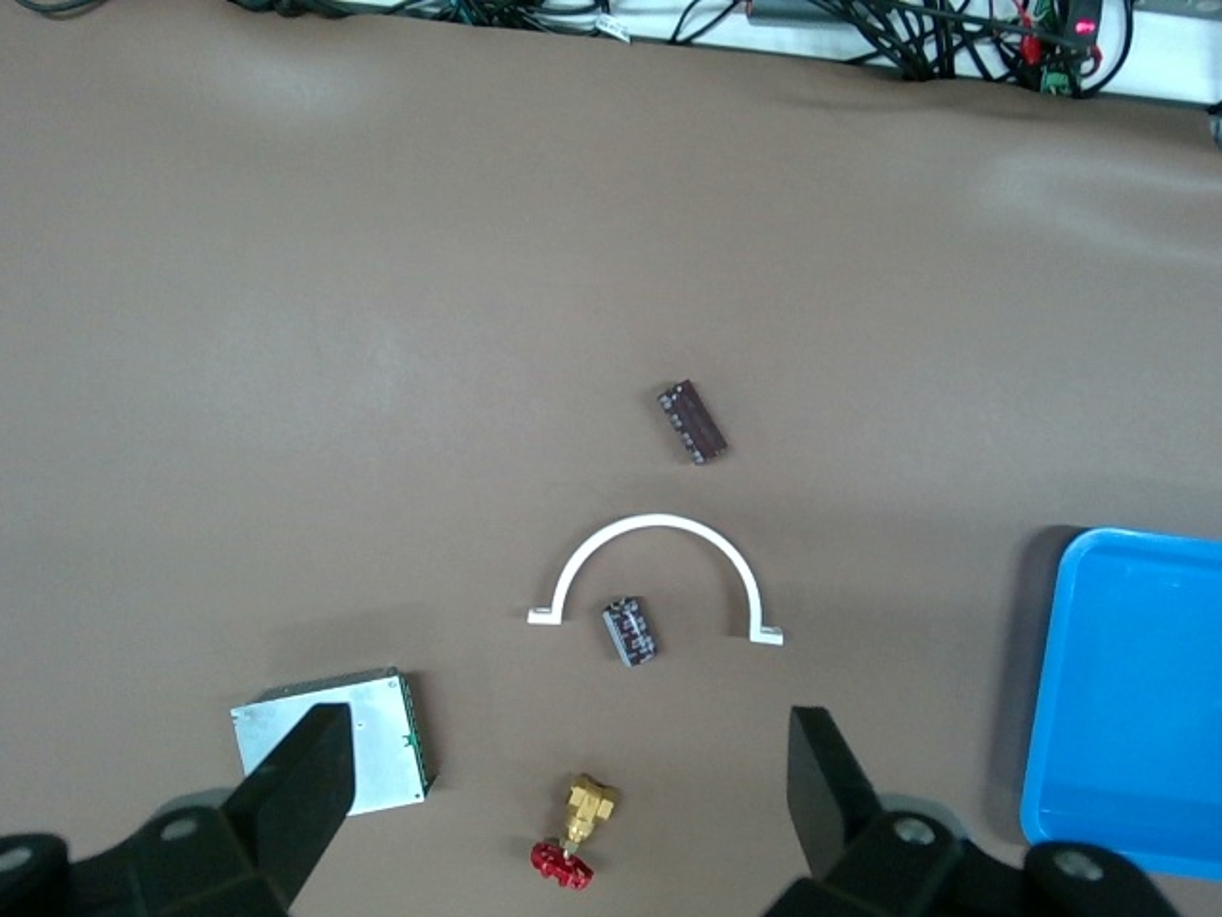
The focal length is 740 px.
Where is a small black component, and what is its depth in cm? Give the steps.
Position in the image: (680, 402)
Endpoints: (672, 388), (712, 458)
Span in the image = sqrt((712 - 672)**2 + (458 - 388)**2) = 81 px
Actual span ~ 6.1 cm
Distance from the camera = focal length * actual span / span in the image = 740 * 6.1 / 81 = 55.7 cm
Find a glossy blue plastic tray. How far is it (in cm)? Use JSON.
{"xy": [1127, 736], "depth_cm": 60.0}
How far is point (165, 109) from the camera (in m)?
0.575
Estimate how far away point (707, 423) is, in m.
0.570
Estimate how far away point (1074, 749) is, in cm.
59.9
